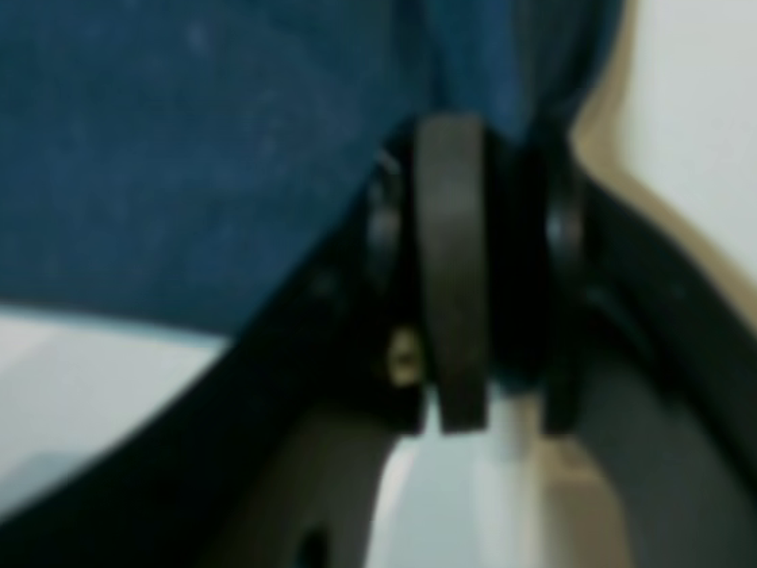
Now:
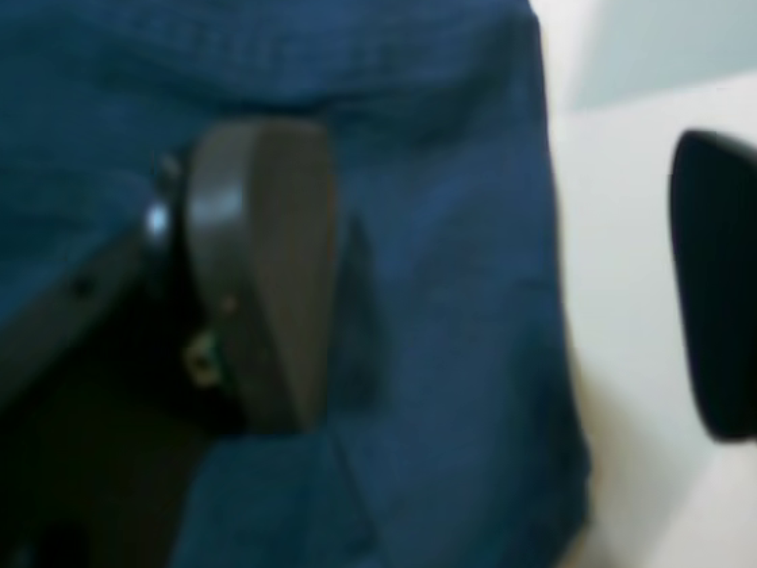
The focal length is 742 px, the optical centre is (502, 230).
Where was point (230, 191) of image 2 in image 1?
moved
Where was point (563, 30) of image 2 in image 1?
out of view
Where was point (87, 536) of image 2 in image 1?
on the gripper
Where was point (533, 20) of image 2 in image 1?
out of view
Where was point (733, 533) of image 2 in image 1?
out of view
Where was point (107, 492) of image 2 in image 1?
on the gripper
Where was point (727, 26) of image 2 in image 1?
out of view
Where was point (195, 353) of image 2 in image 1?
on the gripper
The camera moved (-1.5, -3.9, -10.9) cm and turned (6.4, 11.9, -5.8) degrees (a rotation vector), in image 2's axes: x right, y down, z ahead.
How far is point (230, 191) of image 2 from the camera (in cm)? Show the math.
Match in image 1: it moved, so can't triangulate
Estimated depth ≈ 7.9 cm
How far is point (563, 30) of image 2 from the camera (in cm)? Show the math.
Match in image 1: out of view, so can't triangulate
Estimated depth ≈ 22.8 cm
